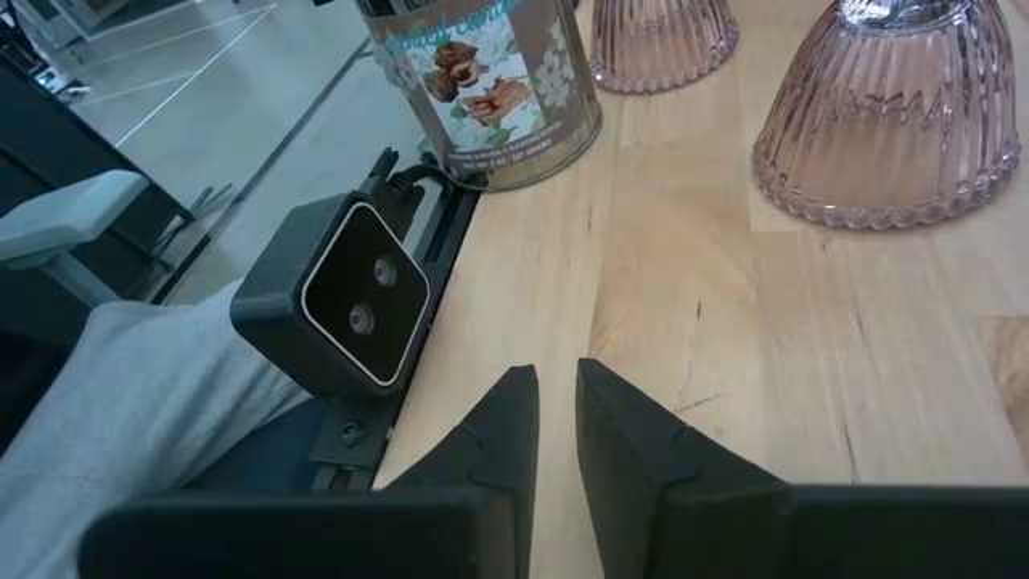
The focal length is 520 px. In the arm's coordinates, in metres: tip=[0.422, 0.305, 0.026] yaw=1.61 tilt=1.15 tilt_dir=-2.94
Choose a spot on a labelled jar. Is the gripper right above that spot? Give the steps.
Labelled jar: pixel (484, 81)
Spot straight below the gripper: (597, 457)
Gap right in the picture ~ -0.016 m
Gap up in the picture ~ 0.122 m
Picture right, in the arm's axes = (cos(yaw), sin(yaw)) = (cos(1.61), sin(1.61)) = (-0.039, 0.999)
Picture up, in the arm's axes = (-sin(yaw), cos(yaw)) = (-0.999, -0.039)
Move = gap right * picture right + gap up * picture up = -0.016 * (-0.039, 0.999) + 0.122 * (-0.999, -0.039) = (-0.121, -0.021) m
New position = tip + move = (0.422, 0.305) + (-0.121, -0.021) = (0.301, 0.284) m
Distance to move = sqrt((-0.121)**2 + (-0.021)**2) = 0.123 m
Lined up (within 0.02 m)? 0.123 >= 0.02, so no
